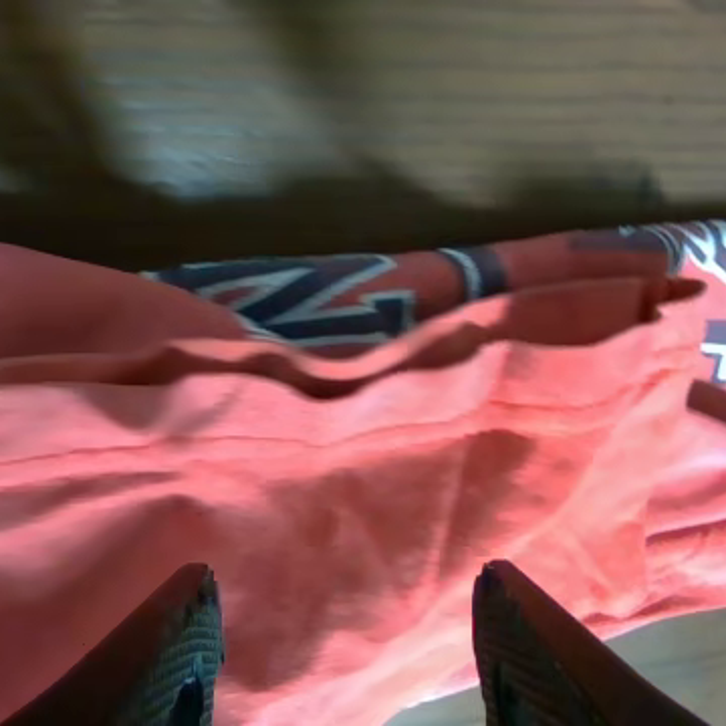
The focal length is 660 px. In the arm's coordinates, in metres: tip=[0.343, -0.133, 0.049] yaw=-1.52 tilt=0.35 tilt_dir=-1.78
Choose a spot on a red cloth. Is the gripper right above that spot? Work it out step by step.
Red cloth: at (305, 464)
Where the gripper would land: (280, 444)
Error right in the image ≈ 0.005 m
Error up in the image ≈ -0.007 m
Image right, in the arm's axes = (cos(yaw), sin(yaw)) = (cos(-1.52), sin(-1.52)) = (0.051, -0.999)
Image up, in the arm's axes = (-sin(yaw), cos(yaw)) = (0.999, 0.051)
Move = error right × image right + error up × image up = 0.005 × (0.051, -0.999) + (-0.007) × (0.999, 0.051) = (-0.007, -0.005) m
New position = tip + move = (0.343, -0.133) + (-0.007, -0.005) = (0.336, -0.138) m
Length of the move = √((-0.007)² + (-0.005)²) = 0.009 m
Lined up (within 0.02 m)? 0.009 < 0.02, so yes
